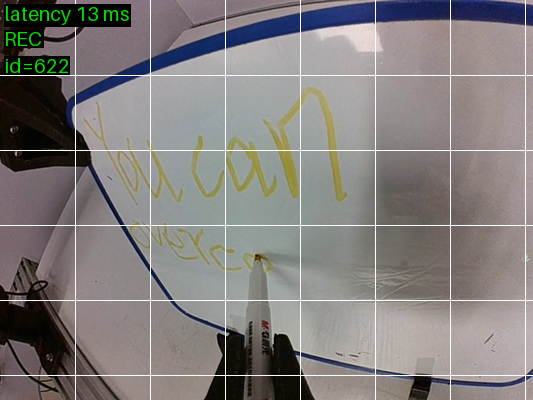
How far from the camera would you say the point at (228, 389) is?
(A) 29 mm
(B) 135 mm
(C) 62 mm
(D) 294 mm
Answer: C
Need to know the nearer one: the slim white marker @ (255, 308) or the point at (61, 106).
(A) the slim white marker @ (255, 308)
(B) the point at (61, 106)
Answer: A
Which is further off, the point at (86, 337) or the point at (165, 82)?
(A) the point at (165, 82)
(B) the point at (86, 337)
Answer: B
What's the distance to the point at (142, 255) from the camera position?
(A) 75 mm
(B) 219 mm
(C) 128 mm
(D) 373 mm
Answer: B
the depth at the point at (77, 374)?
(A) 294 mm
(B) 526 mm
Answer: A
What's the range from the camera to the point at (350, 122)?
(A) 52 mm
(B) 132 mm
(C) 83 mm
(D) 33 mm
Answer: C
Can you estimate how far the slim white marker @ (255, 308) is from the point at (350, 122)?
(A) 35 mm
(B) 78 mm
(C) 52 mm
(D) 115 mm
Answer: B
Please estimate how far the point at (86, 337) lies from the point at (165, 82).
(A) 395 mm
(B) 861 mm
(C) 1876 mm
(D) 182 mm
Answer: A
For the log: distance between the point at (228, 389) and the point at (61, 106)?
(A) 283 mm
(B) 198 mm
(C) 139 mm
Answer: B
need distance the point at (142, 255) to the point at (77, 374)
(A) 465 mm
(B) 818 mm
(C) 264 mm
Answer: C
